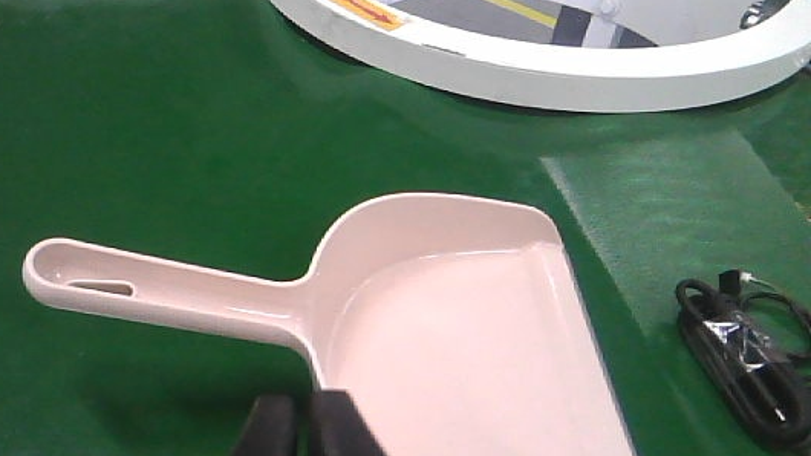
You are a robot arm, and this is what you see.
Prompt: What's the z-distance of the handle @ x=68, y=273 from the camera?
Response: Maybe 32.4 centimetres.

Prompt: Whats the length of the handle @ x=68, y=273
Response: My estimate is 12.0 centimetres.

